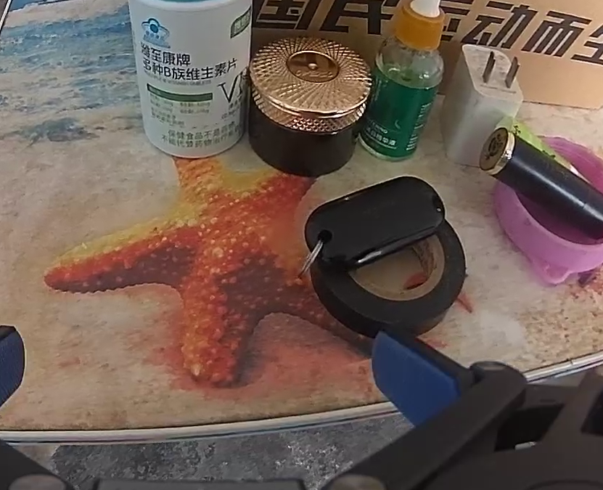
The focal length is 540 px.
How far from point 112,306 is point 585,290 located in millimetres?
219

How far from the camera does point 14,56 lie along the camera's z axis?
286 millimetres

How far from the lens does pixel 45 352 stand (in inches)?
7.43

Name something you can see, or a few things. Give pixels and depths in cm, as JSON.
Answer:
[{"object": "black key fob", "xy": [376, 222], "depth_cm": 21.1}]

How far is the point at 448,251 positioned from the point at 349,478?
0.171m

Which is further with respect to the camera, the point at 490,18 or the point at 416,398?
the point at 490,18

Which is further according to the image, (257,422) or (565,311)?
(565,311)

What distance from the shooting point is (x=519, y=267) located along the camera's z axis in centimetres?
24.4

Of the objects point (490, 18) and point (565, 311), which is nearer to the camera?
point (565, 311)

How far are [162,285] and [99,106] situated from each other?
11.7 cm

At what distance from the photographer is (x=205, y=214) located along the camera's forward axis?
0.237 meters

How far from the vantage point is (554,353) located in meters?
0.220

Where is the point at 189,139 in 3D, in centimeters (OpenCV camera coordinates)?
(-5.1, -4.8, 24.1)

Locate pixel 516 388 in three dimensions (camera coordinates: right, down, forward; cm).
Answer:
(3.8, 2.5, 8.8)

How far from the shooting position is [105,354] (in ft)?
0.634

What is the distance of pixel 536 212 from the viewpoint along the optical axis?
24.7cm

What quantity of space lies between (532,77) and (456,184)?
0.098 m

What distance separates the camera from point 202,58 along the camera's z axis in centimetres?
20.5
